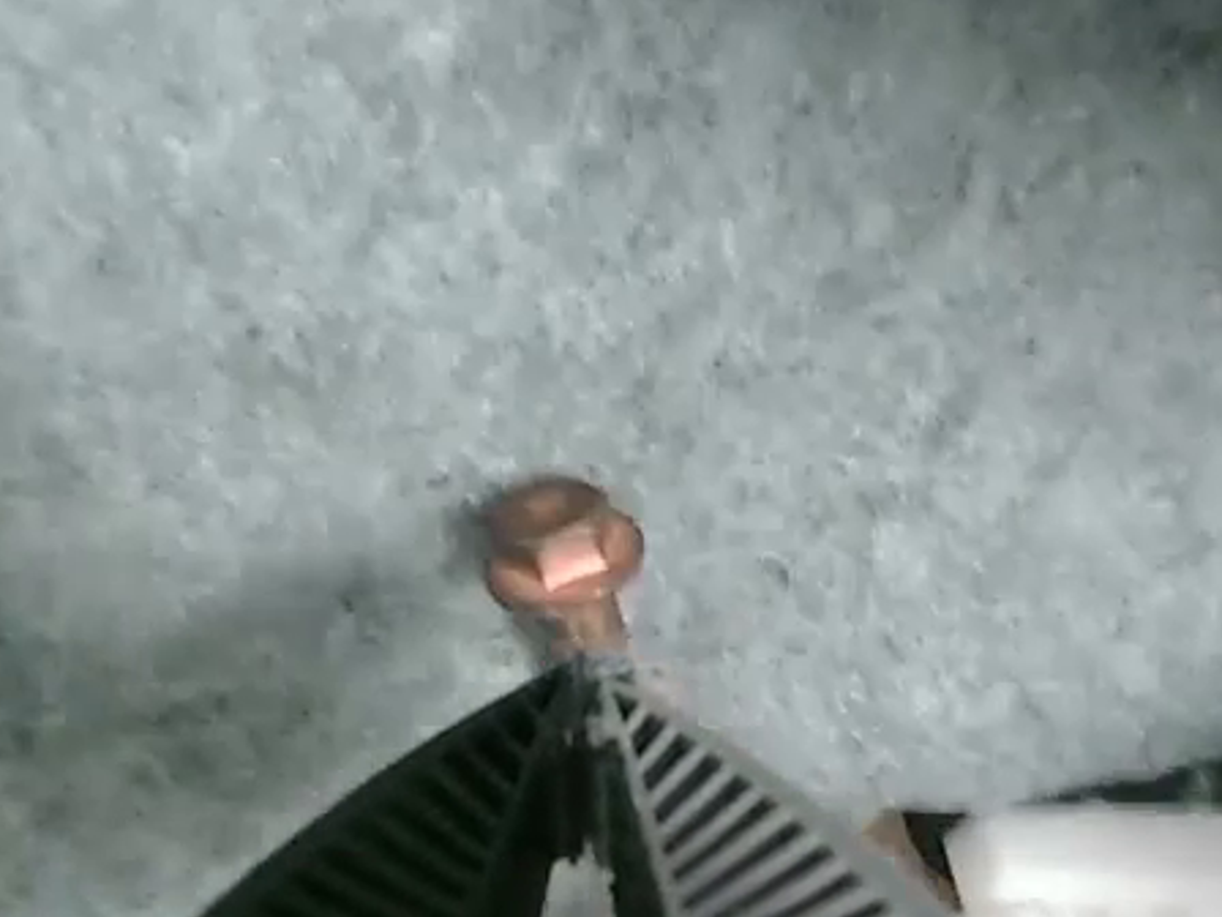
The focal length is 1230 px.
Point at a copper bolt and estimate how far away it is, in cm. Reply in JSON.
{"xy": [563, 549], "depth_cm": 15.6}
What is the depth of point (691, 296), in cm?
14.9
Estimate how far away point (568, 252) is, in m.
0.147
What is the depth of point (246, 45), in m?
0.138
